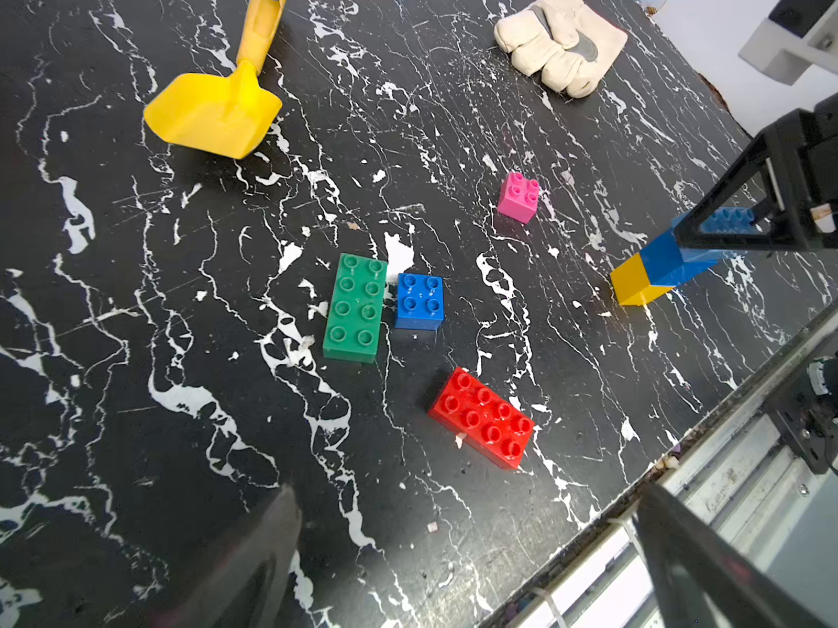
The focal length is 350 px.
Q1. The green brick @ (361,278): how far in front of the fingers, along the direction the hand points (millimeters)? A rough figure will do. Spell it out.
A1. one hundred fifty-three millimetres

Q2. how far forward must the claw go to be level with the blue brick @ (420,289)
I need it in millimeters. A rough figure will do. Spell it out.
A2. one hundred fifty-nine millimetres

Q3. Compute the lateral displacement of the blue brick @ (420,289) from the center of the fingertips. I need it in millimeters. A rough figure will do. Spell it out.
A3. thirty-four millimetres left

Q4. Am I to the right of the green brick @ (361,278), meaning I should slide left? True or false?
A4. true

